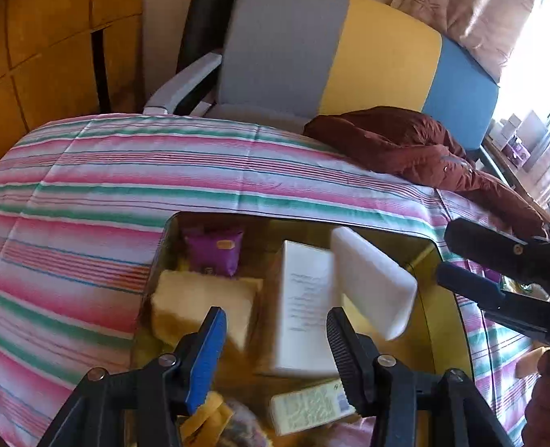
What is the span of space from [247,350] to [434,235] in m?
0.329

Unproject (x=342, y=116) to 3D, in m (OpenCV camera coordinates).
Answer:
(0.149, -0.244, 0.512)

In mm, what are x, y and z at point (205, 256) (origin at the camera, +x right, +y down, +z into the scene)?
(-58, 27, 201)

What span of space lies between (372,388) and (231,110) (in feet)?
2.941

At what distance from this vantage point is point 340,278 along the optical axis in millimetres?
188

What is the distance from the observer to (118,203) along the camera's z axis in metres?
0.257

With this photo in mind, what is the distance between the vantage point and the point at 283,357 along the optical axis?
13.9cm

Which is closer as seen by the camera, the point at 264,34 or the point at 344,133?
the point at 344,133

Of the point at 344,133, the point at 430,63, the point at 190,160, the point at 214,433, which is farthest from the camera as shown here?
the point at 430,63

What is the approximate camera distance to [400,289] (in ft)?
0.477

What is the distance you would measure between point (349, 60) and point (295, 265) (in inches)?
32.01

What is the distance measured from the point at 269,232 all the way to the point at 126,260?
147mm

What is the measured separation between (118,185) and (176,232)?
14.7cm

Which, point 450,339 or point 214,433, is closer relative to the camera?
point 214,433

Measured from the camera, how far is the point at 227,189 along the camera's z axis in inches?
11.64

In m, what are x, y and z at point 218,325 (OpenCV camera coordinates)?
(-0.025, 0.044, 0.100)

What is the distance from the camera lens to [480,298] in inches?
4.79

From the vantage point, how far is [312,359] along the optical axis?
5.56 inches

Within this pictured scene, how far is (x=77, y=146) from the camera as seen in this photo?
309mm

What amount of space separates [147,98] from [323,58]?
929mm

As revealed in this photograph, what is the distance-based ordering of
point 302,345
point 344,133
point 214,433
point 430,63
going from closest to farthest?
point 214,433, point 302,345, point 344,133, point 430,63

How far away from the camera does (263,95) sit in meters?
0.808

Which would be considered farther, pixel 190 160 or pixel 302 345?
pixel 190 160
